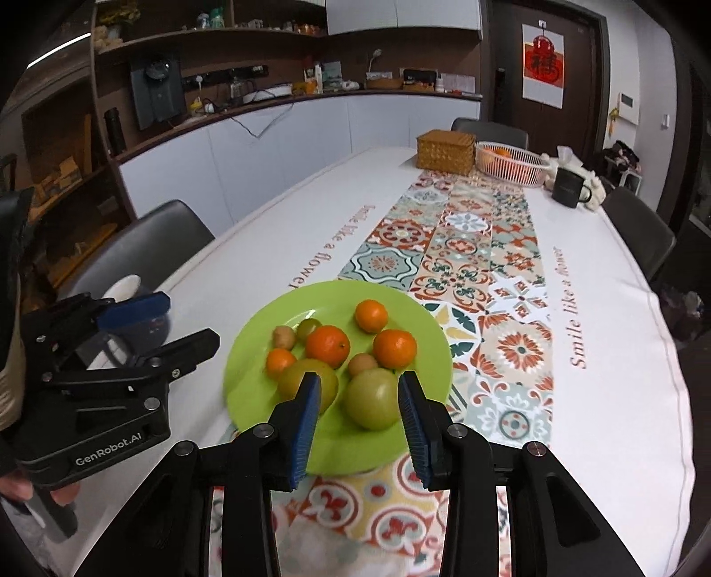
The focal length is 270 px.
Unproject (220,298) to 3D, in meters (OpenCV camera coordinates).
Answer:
(-0.199, -0.011, 0.357)

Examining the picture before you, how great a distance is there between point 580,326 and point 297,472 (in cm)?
37.5

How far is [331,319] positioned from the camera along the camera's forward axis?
0.30m

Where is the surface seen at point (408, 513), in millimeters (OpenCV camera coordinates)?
(37, 159, 164)

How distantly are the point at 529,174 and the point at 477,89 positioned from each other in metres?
1.35

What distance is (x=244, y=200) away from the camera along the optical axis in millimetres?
1075

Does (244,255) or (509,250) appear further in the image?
(244,255)

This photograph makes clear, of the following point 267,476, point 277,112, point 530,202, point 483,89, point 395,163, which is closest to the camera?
point 267,476

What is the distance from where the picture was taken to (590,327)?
0.27 metres

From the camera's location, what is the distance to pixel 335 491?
0.18 m

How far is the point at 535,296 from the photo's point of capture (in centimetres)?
32.1

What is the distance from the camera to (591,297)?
0.31 meters

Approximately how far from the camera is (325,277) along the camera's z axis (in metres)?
0.37

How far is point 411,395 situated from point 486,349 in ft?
0.67

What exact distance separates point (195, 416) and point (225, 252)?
0.31m

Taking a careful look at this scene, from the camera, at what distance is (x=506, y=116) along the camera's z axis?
1.48 meters

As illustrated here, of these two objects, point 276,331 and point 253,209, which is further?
point 253,209

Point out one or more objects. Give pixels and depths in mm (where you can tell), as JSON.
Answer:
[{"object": "wicker box", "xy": [445, 151], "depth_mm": 645}, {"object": "biggest orange", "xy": [328, 345], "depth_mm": 240}, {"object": "white wire basket", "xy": [511, 164]}, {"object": "patterned runner", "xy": [471, 249], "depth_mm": 404}, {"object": "long table", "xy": [249, 284], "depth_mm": 374}, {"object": "black mug", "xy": [570, 188], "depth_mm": 516}]
